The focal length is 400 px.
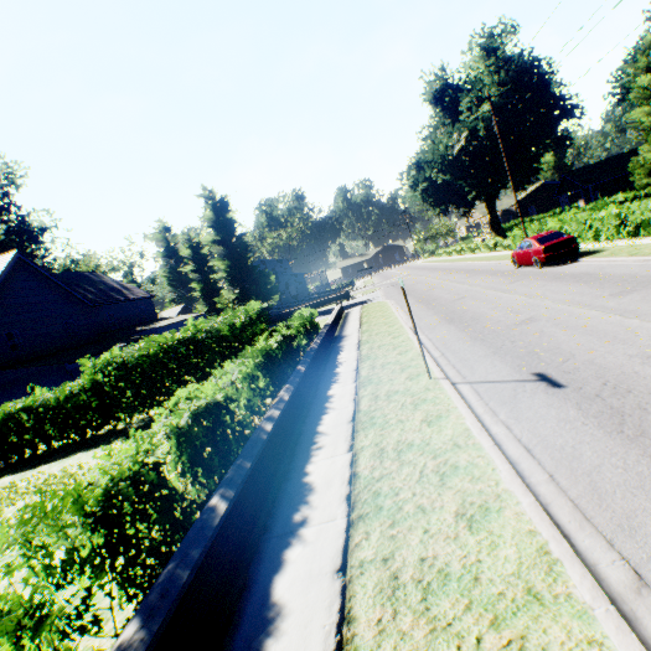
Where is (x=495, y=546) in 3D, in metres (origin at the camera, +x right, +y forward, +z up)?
(1.62, 3.78, -2.10)

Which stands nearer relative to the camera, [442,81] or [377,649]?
[377,649]

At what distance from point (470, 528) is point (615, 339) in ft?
20.1

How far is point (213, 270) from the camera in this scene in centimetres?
6099

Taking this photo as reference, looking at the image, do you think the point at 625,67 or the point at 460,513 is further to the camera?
the point at 625,67

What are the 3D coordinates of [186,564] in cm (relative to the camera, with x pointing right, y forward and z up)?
(-135, 393, -232)

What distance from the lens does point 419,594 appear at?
11.6 feet

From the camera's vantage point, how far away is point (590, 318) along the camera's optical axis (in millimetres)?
9798

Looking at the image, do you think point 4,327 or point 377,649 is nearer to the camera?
point 377,649

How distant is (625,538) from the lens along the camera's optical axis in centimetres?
352

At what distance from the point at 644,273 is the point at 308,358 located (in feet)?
36.2

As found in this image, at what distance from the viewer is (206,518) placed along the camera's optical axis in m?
4.60

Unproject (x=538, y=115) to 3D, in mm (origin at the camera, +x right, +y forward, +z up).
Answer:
(26650, 48587, 26181)

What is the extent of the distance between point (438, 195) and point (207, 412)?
5162 centimetres

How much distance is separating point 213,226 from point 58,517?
41803mm

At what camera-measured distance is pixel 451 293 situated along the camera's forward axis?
22.0 meters

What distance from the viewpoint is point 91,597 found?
3859 mm

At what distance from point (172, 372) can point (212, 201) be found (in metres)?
32.0

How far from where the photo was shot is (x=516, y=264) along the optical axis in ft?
75.4

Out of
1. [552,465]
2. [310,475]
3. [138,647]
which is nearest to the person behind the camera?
[138,647]

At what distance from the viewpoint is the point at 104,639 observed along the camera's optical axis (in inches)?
177

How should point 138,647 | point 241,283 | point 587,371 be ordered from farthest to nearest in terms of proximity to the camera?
1. point 241,283
2. point 587,371
3. point 138,647

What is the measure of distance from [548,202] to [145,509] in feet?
245
